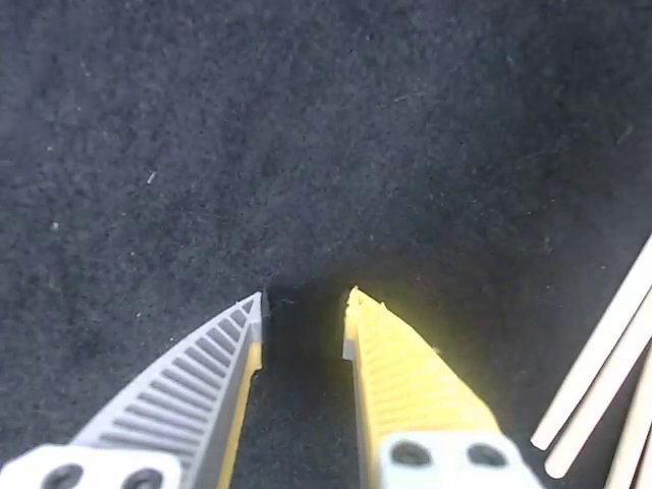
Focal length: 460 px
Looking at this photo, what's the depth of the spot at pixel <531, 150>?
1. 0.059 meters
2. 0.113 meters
2.
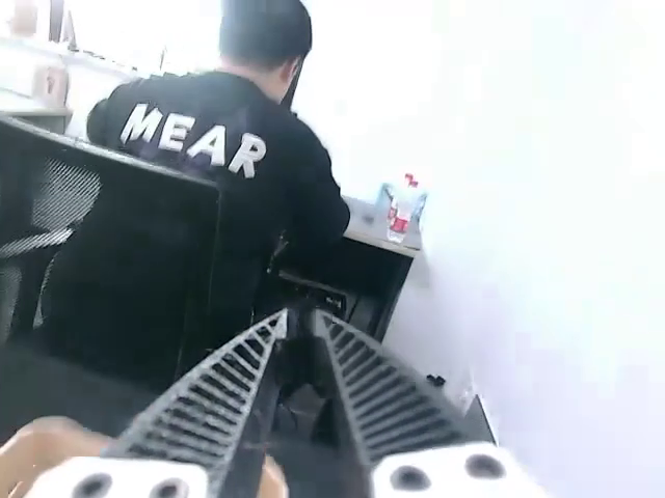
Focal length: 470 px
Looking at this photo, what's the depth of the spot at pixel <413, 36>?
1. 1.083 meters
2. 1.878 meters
2.
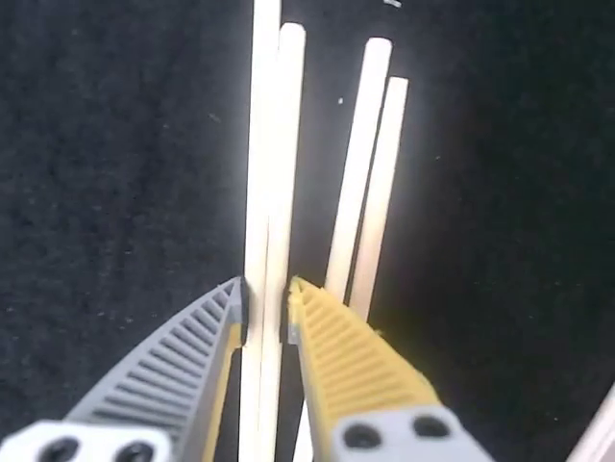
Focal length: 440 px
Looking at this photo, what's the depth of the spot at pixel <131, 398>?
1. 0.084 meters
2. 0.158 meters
1.
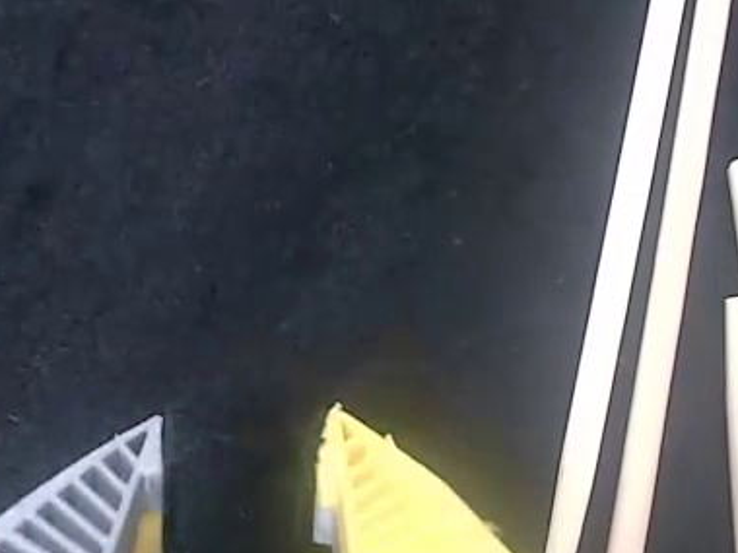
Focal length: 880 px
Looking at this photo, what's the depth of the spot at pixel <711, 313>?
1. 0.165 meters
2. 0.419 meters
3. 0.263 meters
1.
